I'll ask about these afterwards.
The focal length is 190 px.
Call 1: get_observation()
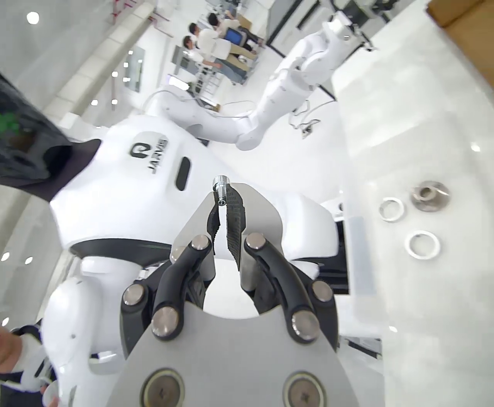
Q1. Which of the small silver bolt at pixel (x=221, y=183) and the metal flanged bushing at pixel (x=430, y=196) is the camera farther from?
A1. It's the metal flanged bushing.

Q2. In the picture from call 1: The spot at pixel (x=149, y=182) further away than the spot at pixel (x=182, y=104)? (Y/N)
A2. N.

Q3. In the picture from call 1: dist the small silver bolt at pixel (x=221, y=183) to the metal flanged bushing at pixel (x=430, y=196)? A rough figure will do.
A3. It comes to 15 inches.

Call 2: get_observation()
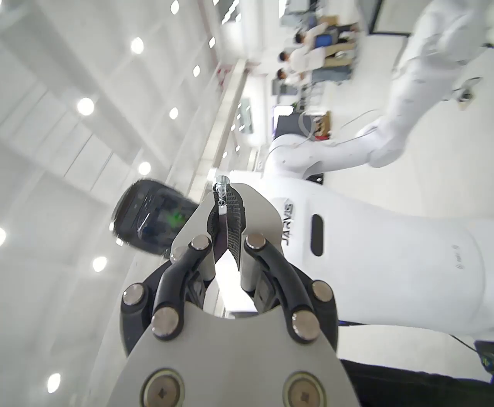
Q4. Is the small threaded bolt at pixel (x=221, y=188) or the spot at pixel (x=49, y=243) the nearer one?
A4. Should be the small threaded bolt at pixel (x=221, y=188).

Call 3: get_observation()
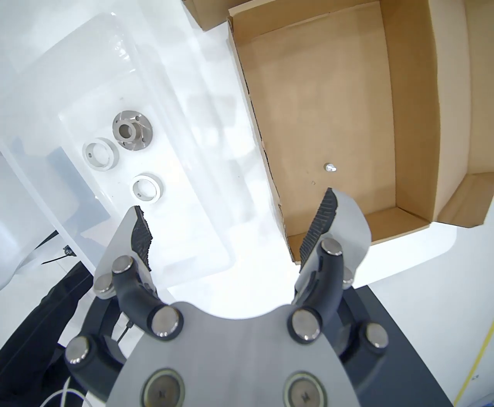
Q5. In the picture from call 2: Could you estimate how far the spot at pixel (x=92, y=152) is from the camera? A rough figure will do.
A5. Roughly 138 inches from the viewpoint.

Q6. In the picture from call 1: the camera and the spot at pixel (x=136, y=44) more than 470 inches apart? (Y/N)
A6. N.

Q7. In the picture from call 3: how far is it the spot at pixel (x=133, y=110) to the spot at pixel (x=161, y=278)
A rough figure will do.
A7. Roughly 10 inches in a straight line.

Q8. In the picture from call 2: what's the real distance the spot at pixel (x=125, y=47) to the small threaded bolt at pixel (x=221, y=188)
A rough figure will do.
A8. About 201 inches apart.

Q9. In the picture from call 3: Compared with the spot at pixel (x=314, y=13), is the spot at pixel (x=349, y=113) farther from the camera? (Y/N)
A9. Y.

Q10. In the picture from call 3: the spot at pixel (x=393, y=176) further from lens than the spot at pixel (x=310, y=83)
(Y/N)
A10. Y.

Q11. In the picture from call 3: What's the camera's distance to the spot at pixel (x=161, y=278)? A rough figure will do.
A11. Close to 11 inches.

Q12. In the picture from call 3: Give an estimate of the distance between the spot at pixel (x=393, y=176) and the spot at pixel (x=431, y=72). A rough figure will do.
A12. approx 6 inches

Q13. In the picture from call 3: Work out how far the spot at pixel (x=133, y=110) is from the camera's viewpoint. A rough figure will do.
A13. It's about 10 inches away.

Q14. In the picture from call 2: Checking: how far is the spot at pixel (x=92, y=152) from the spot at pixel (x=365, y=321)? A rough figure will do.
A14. Around 178 inches.

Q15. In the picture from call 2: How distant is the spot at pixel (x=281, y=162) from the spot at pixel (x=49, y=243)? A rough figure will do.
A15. 166 inches or so.

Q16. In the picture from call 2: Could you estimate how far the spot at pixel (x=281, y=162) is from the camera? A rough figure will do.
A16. Estimated at 18 inches.

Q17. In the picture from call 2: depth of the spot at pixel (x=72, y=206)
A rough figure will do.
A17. That's 129 inches.

